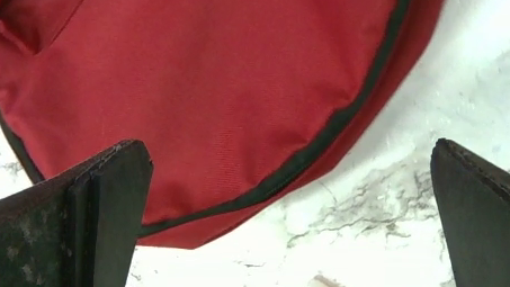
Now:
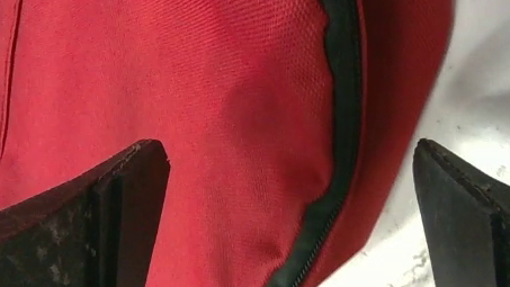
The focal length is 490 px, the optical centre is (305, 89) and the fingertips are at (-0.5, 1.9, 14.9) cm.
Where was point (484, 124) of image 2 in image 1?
[431, 104]
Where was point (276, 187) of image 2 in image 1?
[313, 97]
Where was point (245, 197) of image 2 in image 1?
[279, 100]
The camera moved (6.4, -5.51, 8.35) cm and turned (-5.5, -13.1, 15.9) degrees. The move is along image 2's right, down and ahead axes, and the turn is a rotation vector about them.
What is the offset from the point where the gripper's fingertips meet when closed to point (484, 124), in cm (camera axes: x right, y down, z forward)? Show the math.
Same point in image 1: (431, 104)
Lens distortion: small
With the camera's turn undone = (431, 104) rotated by (5.5, 13.1, -15.9) degrees = (552, 1)
Parallax in y = 1 - 124 = -123 px
Pixels from centre = 1 - 89 = -88 px
Depth = (focal length * move down - pixels from centre * move ahead) / parallax = (490 * (-5.51) - (-88) * 8.35) / (-123) = (-2699.9 - (-734.8)) / (-123) = -1965.1 / (-123) = 16.0 cm
Right of the camera = (x - centre x) * depth / focal length = (484 - 305) * 16.0 / 490 = 5.8 cm
Down from the camera = (y - centre y) * depth / focal length = (124 - 89) * 16.0 / 490 = 1.1 cm
From the fingertips = (right, down, depth) - fingertips = (5.8, 1.1, 16.0) - (-0.5, 1.9, 14.9) = (6.3, -0.8, 1.1) cm
Would the fingertips close on that exact spot? no
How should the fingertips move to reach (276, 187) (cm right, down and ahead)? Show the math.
Same point in image 1: (313, 97)
Lens distortion: small
With the camera's turn undone = (313, 97) rotated by (5.5, 13.1, -15.9) degrees = (422, 31)
Parallax in y = 31 - 187 = -156 px
Pixels from centre = 31 - 89 = -58 px
Depth = (focal length * move down - pixels from centre * move ahead) / parallax = (490 * (-5.51) - (-58) * 8.35) / (-156) = (-2699.9 - (-484.3)) / (-156) = -2215.6 / (-156) = 14.2 cm
Right of the camera = (x - centre x) * depth / focal length = (276 - 305) * 14.2 / 490 = -0.8 cm
Down from the camera = (y - centre y) * depth / focal length = (187 - 89) * 14.2 / 490 = 2.8 cm
From the fingertips = (right, down, depth) - fingertips = (-0.8, 2.8, 14.2) - (-0.5, 1.9, 14.9) = (-0.3, 0.9, -0.7) cm
Would the fingertips close on that exact spot? yes
